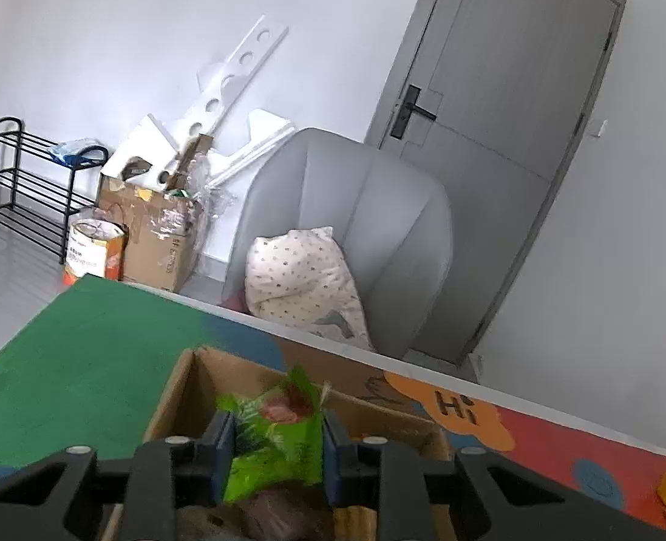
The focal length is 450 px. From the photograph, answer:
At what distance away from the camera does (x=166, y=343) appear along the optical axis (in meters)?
0.390

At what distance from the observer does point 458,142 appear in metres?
1.810

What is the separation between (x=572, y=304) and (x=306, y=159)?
3.704 ft

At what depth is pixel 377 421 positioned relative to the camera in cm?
25.0

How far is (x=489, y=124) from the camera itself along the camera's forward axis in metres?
1.773

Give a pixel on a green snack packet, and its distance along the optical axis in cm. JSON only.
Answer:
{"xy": [275, 448], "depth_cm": 13.5}

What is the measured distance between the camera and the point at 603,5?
1.527 meters

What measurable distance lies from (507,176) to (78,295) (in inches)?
71.87

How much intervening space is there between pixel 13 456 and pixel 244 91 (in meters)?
1.742

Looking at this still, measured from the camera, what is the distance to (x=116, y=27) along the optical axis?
1.609m

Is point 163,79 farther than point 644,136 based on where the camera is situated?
Yes

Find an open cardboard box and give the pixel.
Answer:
(187, 387)

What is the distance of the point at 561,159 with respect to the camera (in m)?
1.809

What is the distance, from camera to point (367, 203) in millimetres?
1034

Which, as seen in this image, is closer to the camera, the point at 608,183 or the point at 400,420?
the point at 400,420

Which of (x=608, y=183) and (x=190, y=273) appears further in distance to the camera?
(x=190, y=273)

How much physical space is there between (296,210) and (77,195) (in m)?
1.205

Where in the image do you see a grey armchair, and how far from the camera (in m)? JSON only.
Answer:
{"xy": [381, 229], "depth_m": 1.031}

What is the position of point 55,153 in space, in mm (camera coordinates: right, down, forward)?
(-1060, -484, 1490)

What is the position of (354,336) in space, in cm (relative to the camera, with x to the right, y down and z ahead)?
(4.5, 13.6, 94.5)
